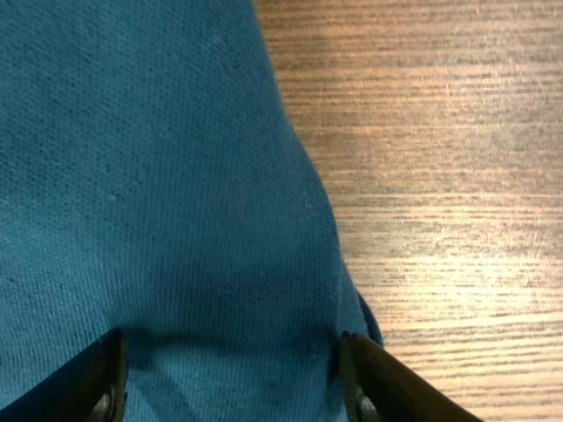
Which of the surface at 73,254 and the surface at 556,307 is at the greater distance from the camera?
The surface at 556,307.
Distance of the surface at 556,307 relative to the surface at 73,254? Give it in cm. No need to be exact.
Roughly 18 cm.
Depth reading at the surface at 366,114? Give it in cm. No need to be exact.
Roughly 13 cm.
